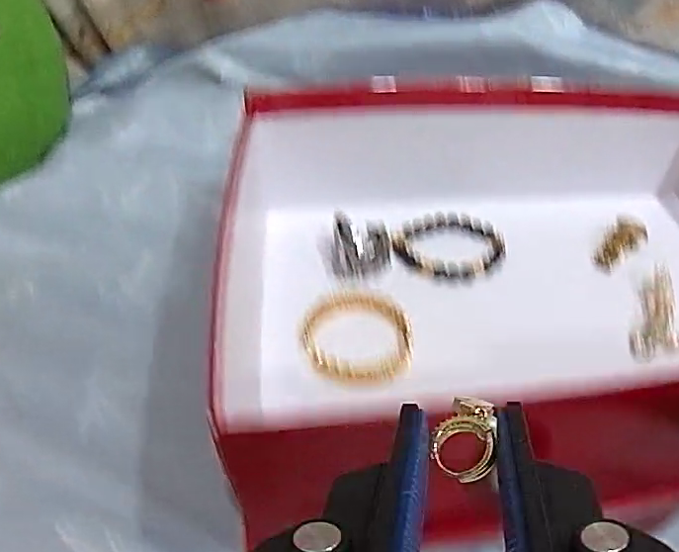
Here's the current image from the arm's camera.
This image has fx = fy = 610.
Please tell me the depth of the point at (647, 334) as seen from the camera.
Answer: The distance between the lens and the point at (647, 334) is 12.5 inches.
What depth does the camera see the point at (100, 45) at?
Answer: Relative to the camera, the point at (100, 45) sits at a depth of 22.0 inches.
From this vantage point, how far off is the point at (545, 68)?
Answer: The camera is separated from the point at (545, 68) by 18.7 inches.
